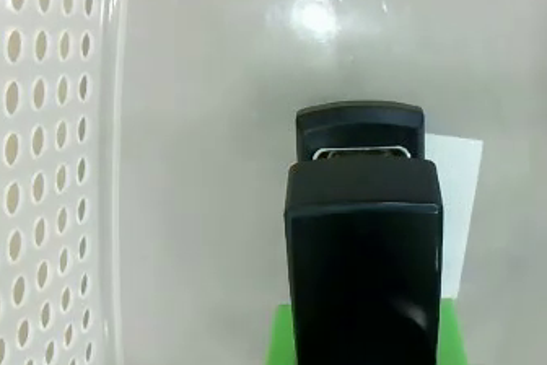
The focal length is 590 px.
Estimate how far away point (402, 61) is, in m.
0.17
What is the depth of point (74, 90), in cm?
14.9
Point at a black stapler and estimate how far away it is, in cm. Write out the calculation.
Location: (360, 310)
Edge pixels: (292, 316), (438, 316)
Span in pixels = 438 - 292 = 146 px
Real span: about 2.7 cm
Depth = focal length * real span / span in pixels = 590 * 2.7 / 146 = 10.9 cm
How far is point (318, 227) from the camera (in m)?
0.10
